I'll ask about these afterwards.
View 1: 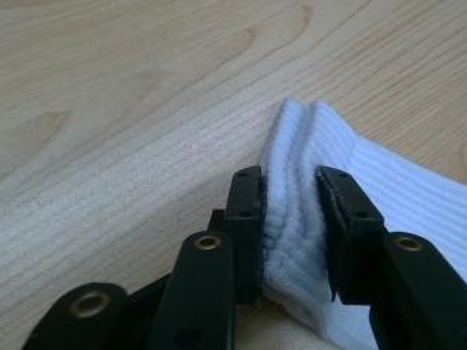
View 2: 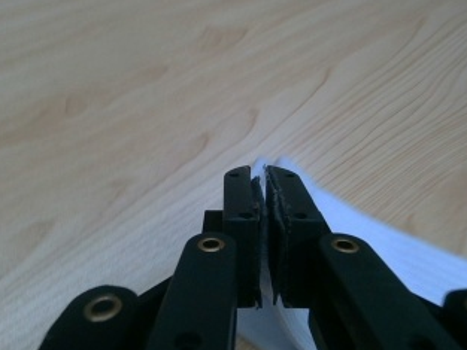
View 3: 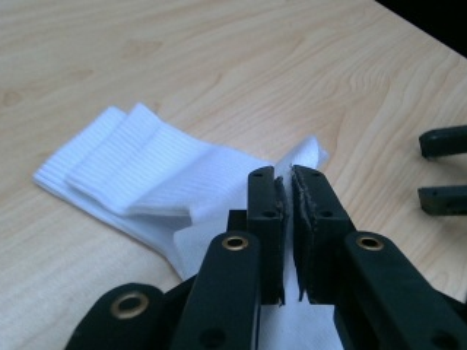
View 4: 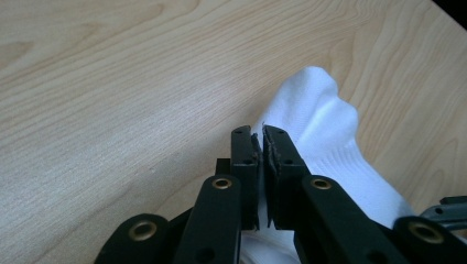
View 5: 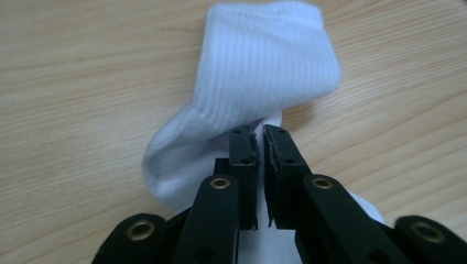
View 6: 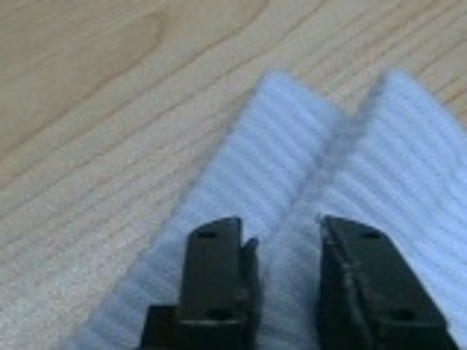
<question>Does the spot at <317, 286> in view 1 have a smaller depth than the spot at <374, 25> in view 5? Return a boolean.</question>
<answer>true</answer>
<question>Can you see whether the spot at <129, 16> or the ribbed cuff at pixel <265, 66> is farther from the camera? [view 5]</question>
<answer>the spot at <129, 16></answer>
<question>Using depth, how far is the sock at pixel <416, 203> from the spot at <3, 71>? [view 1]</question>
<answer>14.9 cm</answer>
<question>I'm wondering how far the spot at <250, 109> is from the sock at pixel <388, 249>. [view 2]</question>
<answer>10.1 cm</answer>
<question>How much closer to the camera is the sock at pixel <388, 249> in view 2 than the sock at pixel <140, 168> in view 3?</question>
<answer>6.6 cm</answer>
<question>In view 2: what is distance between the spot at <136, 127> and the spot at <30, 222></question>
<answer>6.7 cm</answer>
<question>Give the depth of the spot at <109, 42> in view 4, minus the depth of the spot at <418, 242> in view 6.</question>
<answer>3.6 cm</answer>
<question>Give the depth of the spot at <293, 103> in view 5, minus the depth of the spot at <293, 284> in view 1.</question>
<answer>2.9 cm</answer>
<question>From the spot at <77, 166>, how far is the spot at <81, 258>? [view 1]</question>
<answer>3.0 cm</answer>
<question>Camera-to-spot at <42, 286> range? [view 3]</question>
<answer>16.6 cm</answer>
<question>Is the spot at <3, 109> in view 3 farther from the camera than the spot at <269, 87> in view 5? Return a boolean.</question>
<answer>true</answer>
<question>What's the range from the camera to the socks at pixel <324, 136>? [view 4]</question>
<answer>12.1 cm</answer>
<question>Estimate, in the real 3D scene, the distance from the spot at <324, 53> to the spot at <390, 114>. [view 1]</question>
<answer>4.1 cm</answer>
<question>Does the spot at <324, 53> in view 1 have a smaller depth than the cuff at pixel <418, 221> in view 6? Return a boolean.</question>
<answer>false</answer>
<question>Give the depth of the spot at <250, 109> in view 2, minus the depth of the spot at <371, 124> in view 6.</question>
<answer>7.8 cm</answer>
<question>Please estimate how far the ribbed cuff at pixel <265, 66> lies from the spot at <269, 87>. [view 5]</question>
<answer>1.1 cm</answer>
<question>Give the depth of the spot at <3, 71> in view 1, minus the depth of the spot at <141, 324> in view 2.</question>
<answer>5.6 cm</answer>
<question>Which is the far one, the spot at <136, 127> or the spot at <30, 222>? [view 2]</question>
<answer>the spot at <136, 127></answer>
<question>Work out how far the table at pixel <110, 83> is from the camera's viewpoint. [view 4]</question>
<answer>13.1 cm</answer>
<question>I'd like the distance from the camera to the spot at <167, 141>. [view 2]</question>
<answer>16.7 cm</answer>
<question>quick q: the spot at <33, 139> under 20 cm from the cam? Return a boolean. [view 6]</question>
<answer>true</answer>
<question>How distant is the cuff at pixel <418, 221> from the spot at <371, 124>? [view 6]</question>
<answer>1.8 cm</answer>
